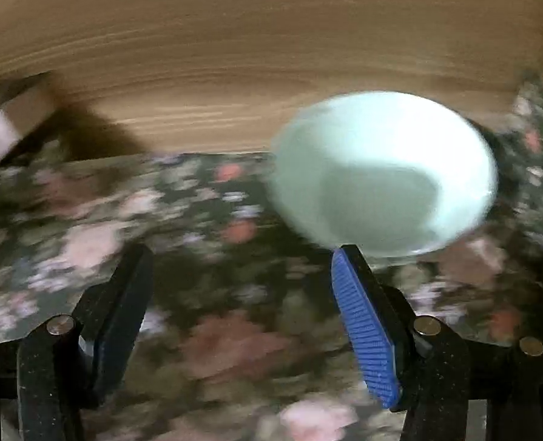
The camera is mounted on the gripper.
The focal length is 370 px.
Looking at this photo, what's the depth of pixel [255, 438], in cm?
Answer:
18 cm
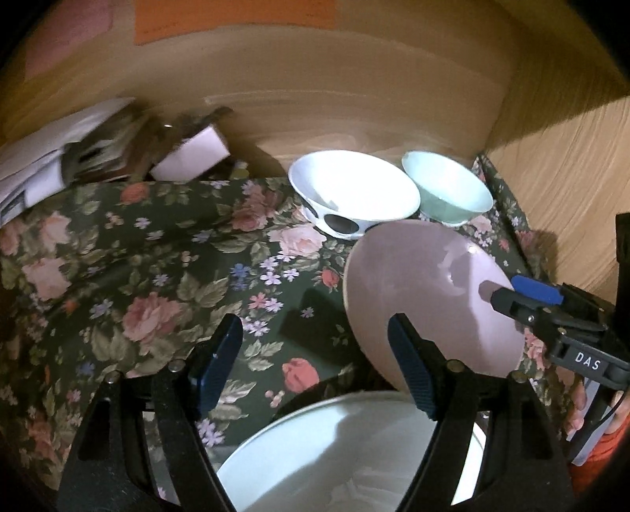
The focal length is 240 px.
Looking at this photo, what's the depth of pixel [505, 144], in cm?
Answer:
28 cm
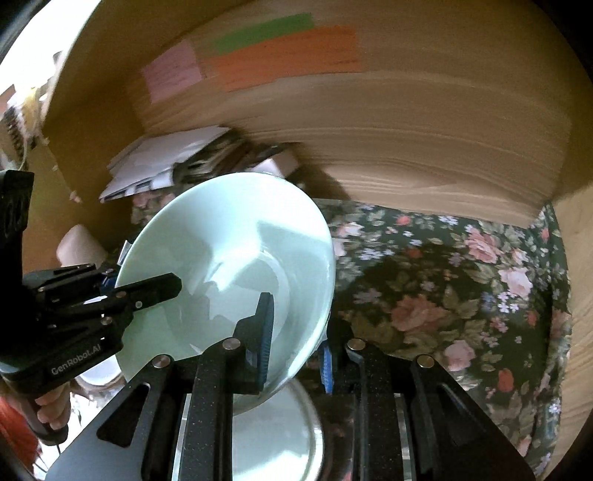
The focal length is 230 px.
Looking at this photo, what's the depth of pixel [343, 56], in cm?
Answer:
20 cm
